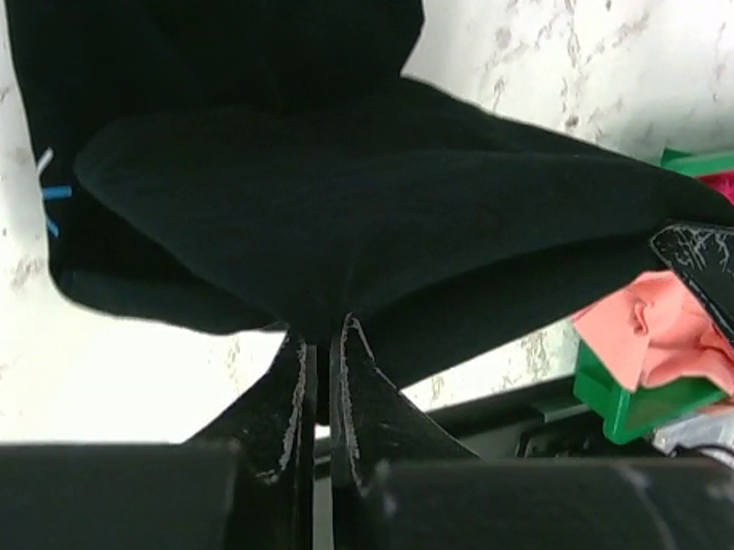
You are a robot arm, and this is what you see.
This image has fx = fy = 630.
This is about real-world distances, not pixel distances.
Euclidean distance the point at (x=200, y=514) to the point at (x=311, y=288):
120 mm
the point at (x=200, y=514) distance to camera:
32 mm
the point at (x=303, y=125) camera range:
307 mm
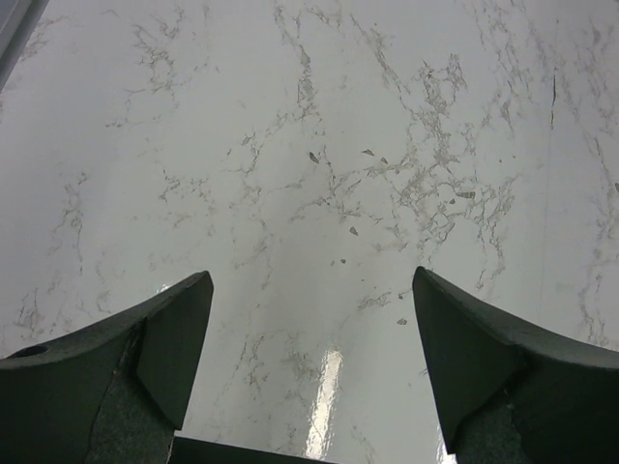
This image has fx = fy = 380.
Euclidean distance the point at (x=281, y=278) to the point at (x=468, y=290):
206 mm
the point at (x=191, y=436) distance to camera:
317 mm
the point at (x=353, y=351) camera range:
366 mm
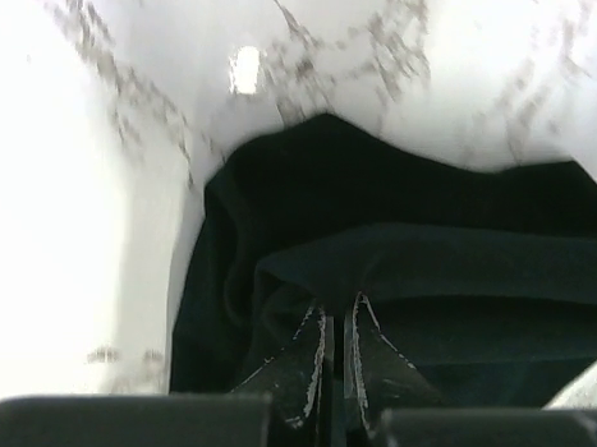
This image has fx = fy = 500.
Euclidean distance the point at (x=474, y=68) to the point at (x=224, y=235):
119 mm
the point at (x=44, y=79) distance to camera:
151 mm
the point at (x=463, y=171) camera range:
219 mm
